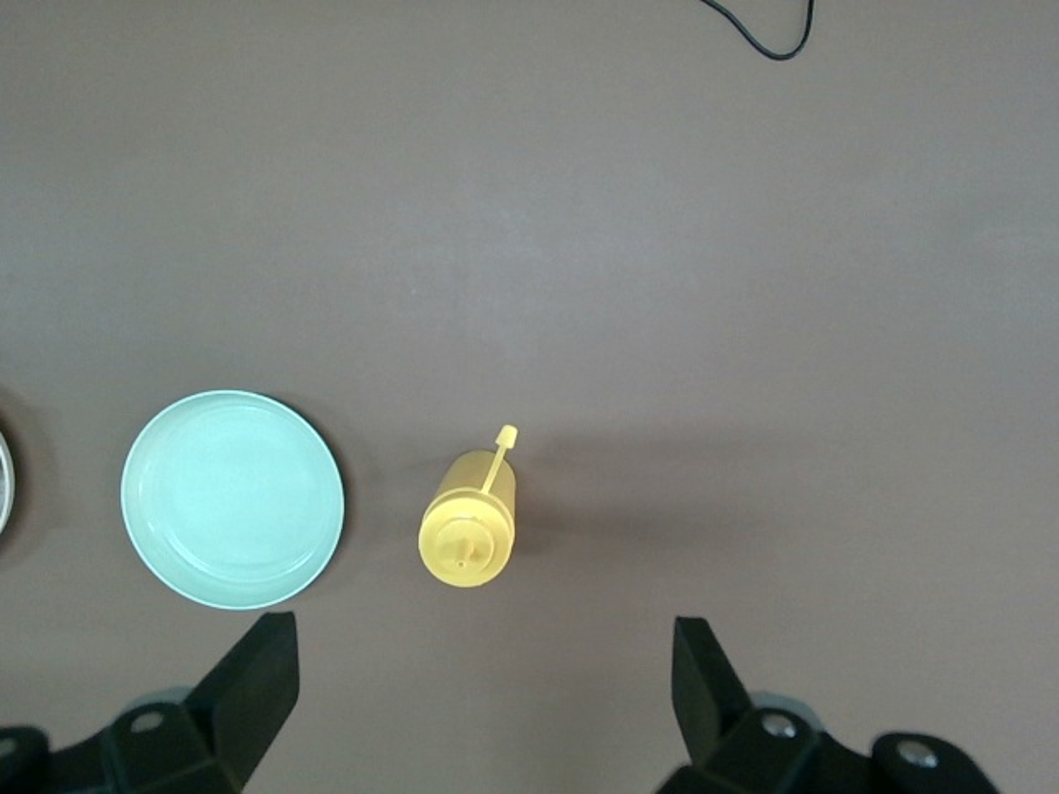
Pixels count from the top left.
Input: Would turning the camera left swing it toward or away from the mint green plate at pixel (x=234, y=505)?
Options: toward | away from
Output: toward
Input: If someone looks at a mirrored copy of this photo, which side, left or right, should they search for the mint green plate at pixel (x=234, y=505)?
Options: left | right
Output: right
